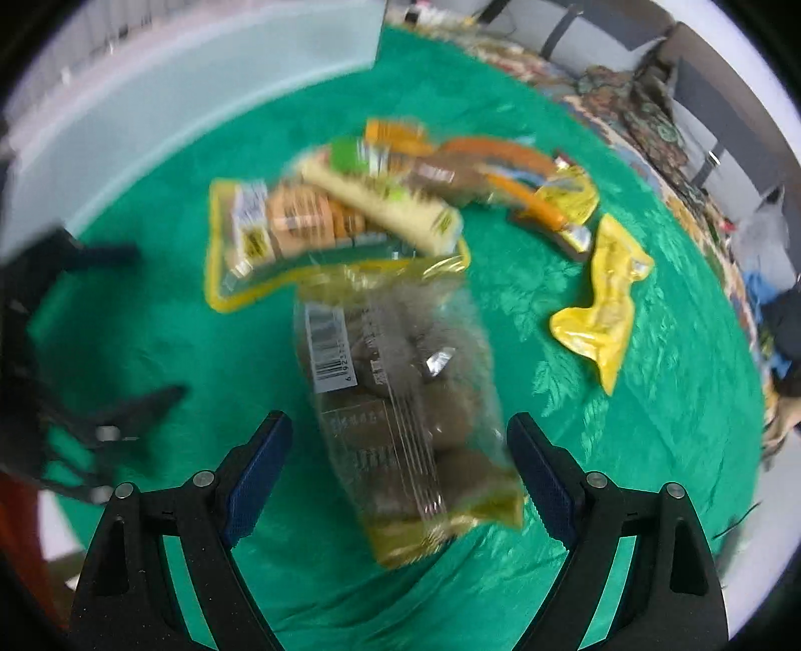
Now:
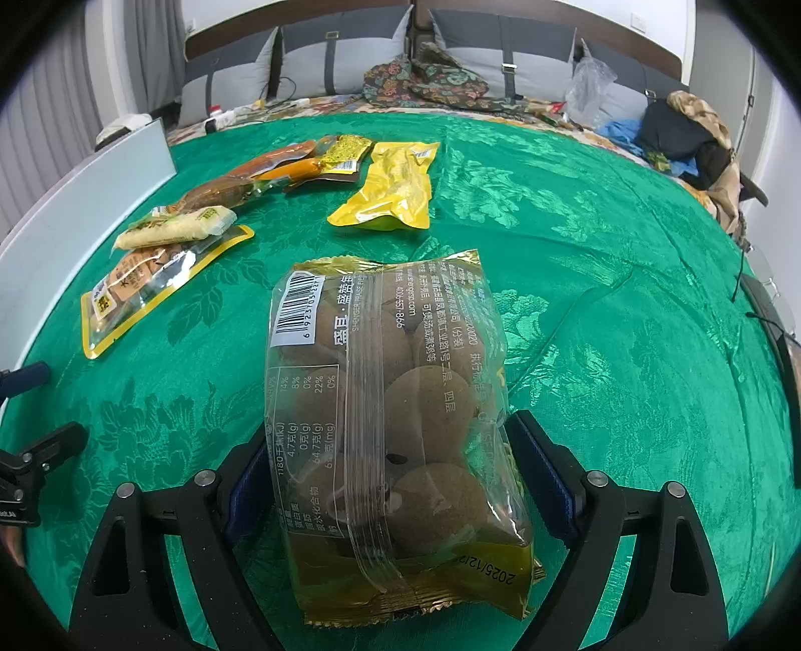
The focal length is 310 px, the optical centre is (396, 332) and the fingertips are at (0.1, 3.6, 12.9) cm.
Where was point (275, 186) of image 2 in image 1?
[505, 205]
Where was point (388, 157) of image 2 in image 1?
[613, 255]
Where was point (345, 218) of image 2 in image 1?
[561, 328]
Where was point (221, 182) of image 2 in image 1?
[466, 170]
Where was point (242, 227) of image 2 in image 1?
[460, 245]
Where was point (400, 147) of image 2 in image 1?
[626, 248]
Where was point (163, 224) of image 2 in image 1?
[384, 197]
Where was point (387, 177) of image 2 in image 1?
[605, 284]
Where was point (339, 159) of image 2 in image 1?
[572, 213]
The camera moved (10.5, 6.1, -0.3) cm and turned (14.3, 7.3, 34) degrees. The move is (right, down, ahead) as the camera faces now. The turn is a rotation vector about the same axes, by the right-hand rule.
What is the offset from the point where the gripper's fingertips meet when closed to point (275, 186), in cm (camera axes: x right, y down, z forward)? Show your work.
In image 1: (505, 205)
Lens distortion: too large to triangulate
Estimated depth ≈ 21.9 cm
Right of the camera ≈ -9.9 cm
Down from the camera ≈ -12.0 cm
From the fingertips = (right, down, depth) − fingertips = (-9.9, -12.0, 21.9) − (0.1, 3.6, 12.9) = (-10.0, -15.6, 9.0) cm
Would closing now pinch that exact spot? no
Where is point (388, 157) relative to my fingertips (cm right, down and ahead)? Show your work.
In image 1: (613, 255)
Lens distortion: too large to triangulate
Estimated depth ≈ 23.5 cm
Right of the camera ≈ -0.7 cm
Down from the camera ≈ -14.9 cm
From the fingertips = (right, down, depth) − fingertips = (-0.7, -14.9, 23.5) − (0.1, 3.6, 12.9) = (-0.8, -18.5, 10.6) cm
Would closing now pinch that exact spot? no
